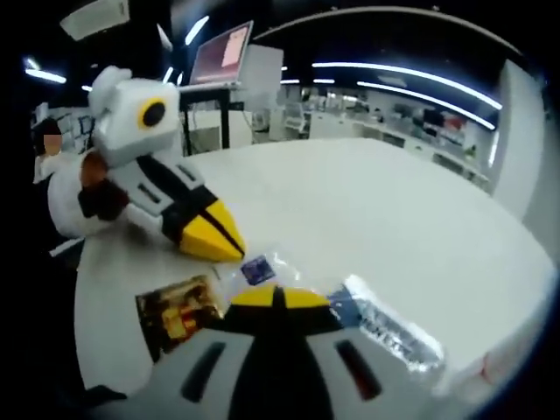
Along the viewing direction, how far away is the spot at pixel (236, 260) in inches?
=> 5.7 inches
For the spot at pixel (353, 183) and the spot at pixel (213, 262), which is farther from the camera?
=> the spot at pixel (353, 183)
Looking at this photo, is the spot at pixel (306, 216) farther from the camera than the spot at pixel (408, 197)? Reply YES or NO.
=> NO
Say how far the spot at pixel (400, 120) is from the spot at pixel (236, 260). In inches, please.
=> 217.2 inches
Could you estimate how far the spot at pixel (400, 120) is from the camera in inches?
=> 149.9 inches
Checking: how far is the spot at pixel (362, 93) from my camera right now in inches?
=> 160.7 inches
